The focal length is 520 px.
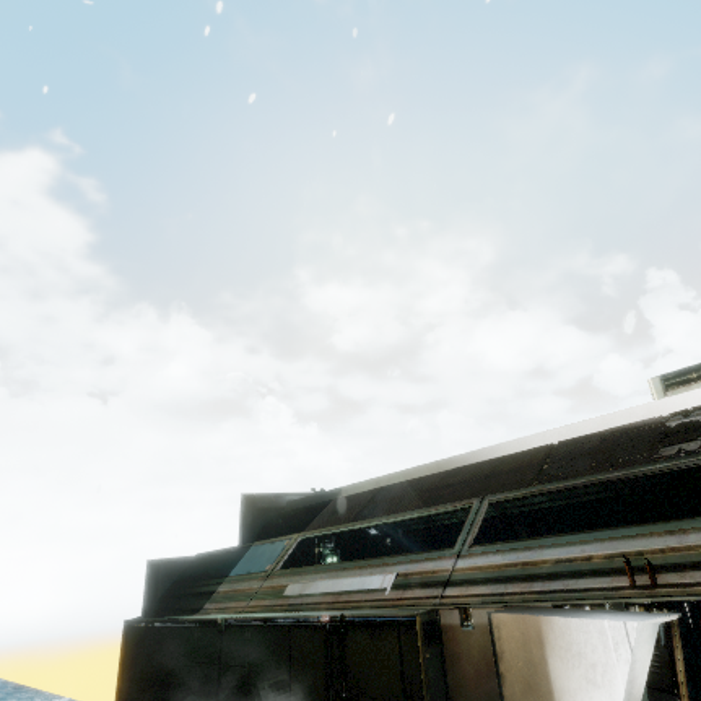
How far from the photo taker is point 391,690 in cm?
482

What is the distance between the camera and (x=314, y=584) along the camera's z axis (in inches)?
265

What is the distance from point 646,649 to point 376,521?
14.6ft

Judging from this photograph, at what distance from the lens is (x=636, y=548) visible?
382cm

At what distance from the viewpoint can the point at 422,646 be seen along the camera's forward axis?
4662mm

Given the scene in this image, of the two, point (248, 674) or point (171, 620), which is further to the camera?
point (171, 620)

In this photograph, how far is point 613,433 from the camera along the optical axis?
6234mm

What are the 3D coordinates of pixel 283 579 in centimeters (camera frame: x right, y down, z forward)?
(-82, 304, 744)

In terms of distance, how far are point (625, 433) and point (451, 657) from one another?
10.7 feet

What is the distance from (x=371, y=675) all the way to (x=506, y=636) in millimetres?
1806

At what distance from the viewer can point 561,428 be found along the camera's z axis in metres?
7.17

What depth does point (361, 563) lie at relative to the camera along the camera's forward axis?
6.38 metres

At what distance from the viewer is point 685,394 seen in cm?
592

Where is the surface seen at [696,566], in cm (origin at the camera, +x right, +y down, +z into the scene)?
(232, 144, 337)

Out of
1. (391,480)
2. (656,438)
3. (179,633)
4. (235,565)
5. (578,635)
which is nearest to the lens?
(578,635)

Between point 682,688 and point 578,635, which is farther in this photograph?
point 682,688

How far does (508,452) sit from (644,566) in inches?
164

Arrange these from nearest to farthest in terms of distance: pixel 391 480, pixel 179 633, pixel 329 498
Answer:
1. pixel 179 633
2. pixel 391 480
3. pixel 329 498

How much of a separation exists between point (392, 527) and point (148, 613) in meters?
5.32

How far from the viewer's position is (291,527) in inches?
418

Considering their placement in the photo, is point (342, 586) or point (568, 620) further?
point (342, 586)

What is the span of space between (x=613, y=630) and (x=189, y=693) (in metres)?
6.64

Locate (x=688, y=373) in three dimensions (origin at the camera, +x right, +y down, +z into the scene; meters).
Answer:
(5.73, 0.42, 8.24)
